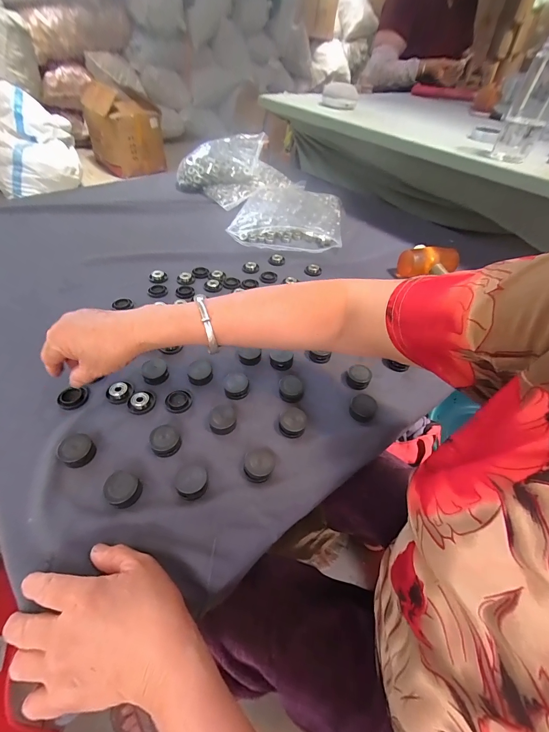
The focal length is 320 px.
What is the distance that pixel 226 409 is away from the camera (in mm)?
388

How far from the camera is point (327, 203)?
0.809 meters

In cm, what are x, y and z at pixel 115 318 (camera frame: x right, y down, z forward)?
(-15.6, -4.7, 31.1)

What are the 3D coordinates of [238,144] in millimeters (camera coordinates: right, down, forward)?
(-94, -584, 834)

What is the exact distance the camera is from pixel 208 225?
726mm

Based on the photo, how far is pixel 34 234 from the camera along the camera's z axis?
2.114ft

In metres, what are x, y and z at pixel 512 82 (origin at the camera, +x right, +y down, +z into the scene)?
(1.047, -1.245, 1.387)

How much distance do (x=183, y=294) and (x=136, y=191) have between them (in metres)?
0.466

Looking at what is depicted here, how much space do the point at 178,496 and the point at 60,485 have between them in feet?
0.403

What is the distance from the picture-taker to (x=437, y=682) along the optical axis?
19.7cm

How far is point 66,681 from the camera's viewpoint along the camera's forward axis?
0.215 meters

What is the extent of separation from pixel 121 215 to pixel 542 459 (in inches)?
34.64

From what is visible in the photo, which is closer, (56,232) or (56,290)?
(56,290)

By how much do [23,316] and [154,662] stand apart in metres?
0.520

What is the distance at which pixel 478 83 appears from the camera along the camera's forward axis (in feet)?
5.624

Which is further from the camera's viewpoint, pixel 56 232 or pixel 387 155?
pixel 387 155

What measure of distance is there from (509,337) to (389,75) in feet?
5.946

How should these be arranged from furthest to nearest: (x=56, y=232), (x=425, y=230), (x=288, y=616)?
(x=425, y=230), (x=56, y=232), (x=288, y=616)

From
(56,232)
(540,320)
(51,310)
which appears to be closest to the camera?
(540,320)

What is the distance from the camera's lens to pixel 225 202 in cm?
79.1

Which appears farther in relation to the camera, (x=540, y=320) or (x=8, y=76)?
(x=8, y=76)

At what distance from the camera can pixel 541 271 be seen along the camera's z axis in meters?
0.197

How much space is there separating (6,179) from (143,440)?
6.928ft
